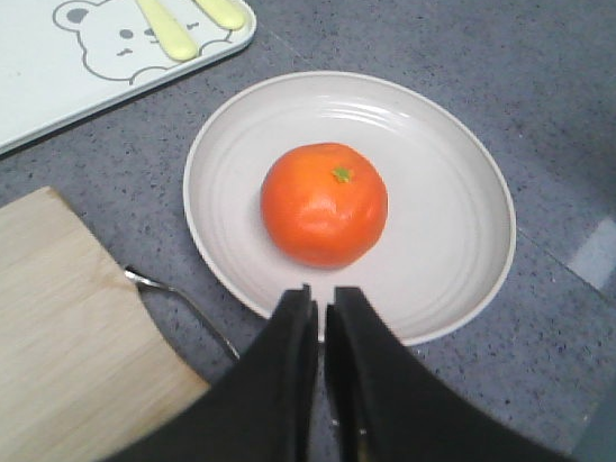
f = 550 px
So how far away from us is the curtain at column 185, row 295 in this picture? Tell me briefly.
I can't tell, because I don't see any curtain.
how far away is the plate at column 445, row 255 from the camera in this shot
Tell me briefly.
The z-distance from the camera to the plate at column 445, row 255 is 0.343 m.
